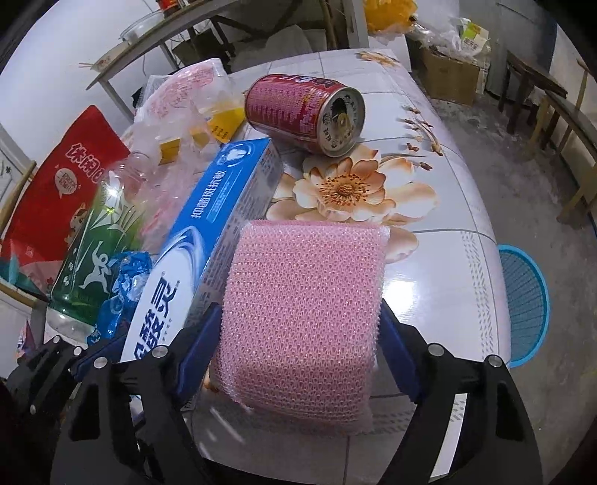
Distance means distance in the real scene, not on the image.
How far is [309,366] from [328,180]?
0.134m

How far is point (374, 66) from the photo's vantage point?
26.9 centimetres

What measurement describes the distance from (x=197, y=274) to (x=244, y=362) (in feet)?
0.186

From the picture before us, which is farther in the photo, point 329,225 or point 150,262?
point 150,262

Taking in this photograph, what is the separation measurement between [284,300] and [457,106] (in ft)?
4.763

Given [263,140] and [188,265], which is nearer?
[188,265]

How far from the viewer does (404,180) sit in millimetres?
154

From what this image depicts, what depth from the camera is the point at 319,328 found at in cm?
9.7

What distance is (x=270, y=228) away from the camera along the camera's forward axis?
125 millimetres

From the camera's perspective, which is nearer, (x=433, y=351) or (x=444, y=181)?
(x=433, y=351)

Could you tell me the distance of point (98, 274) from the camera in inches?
5.49

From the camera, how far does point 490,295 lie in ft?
0.350

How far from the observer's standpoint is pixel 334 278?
106mm

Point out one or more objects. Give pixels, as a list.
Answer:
- blue basket (522,306)

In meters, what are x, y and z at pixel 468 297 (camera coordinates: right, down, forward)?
(0.105, 0.030, 0.108)

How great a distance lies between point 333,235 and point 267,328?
0.056 metres

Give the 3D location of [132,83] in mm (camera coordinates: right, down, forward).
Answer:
(-1016, -1021, 870)

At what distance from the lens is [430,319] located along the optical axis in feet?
0.359
